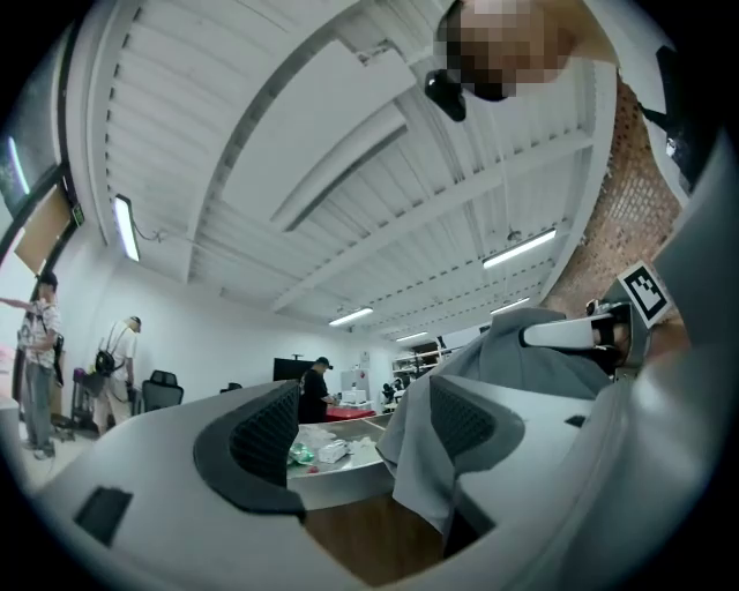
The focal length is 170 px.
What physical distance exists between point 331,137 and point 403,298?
3.292 meters

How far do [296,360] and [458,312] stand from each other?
15.907 ft

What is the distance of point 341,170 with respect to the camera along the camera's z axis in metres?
1.096

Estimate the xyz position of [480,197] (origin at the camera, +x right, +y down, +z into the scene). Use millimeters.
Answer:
(1358, -1090, 1668)

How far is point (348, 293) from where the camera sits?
3.556m

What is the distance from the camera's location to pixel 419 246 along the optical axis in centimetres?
242.0

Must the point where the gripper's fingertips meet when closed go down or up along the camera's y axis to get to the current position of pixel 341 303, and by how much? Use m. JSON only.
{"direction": "down", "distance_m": 0.226}

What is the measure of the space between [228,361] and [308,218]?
9.362ft

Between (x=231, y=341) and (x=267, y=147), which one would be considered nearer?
(x=267, y=147)

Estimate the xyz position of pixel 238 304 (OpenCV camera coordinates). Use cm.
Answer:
(-251.9, 27.1, 299.5)

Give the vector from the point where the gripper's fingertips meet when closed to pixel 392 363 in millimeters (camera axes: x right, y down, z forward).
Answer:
(949, 2539, 5758)

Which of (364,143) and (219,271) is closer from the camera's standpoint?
(364,143)

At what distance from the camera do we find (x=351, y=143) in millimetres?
967

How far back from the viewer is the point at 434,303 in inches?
171.77

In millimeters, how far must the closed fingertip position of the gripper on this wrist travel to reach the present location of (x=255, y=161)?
1516

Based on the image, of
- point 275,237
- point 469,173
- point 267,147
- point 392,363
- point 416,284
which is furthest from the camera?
point 392,363

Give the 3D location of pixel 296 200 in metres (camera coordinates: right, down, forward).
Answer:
(-0.584, -0.768, 1.315)

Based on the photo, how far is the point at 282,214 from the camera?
1.424 metres

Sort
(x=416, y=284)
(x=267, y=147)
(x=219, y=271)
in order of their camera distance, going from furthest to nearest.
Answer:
(x=416, y=284) → (x=219, y=271) → (x=267, y=147)

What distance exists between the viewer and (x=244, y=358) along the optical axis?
2753mm

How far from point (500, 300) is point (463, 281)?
227.1 centimetres

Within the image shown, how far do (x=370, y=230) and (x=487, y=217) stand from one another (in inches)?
62.73

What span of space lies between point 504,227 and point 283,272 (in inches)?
138.75

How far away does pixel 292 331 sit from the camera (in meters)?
3.801

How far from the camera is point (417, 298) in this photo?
400.2 centimetres

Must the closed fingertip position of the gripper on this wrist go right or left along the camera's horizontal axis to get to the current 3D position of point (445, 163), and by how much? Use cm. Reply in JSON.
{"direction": "right", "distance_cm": 75.5}
